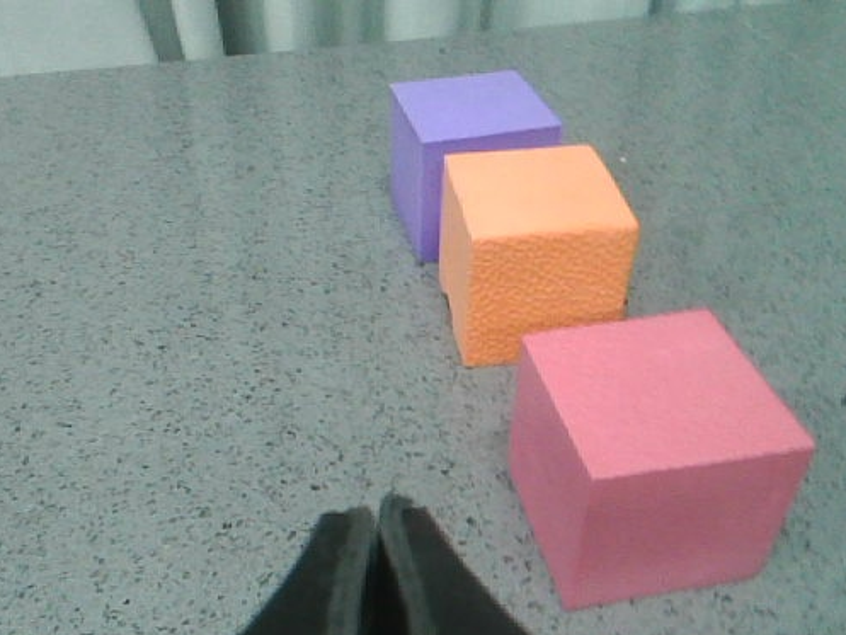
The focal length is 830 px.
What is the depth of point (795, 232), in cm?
38.7
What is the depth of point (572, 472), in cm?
22.0
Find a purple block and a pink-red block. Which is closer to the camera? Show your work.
Purple block: at (475, 111), depth ≈ 36.2 cm
Pink-red block: at (661, 460), depth ≈ 21.0 cm
Depths: 21.0 < 36.2
Closer to the camera: pink-red block
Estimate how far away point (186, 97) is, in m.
0.53
